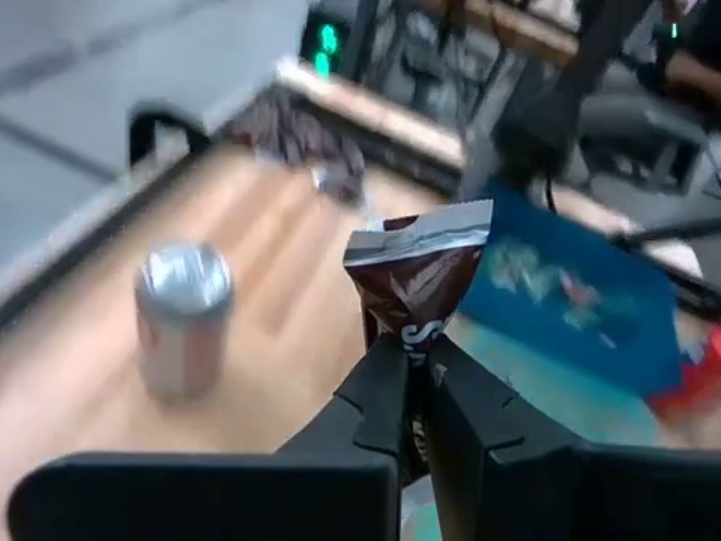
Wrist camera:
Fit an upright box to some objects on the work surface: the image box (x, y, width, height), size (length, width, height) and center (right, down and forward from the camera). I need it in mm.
silver soda can: [135, 243, 98, 157], [62, 57, 123], [-131, 48, 361] mm

